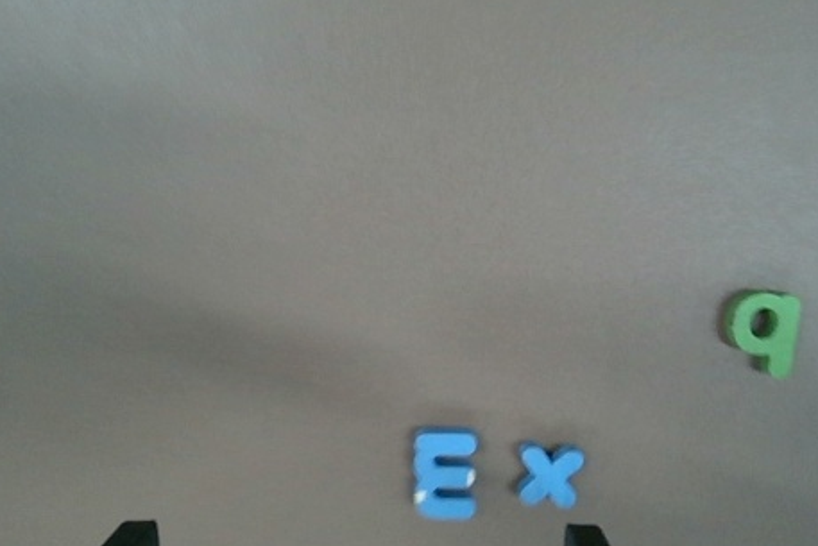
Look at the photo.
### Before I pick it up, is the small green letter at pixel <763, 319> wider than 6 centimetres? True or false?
False.

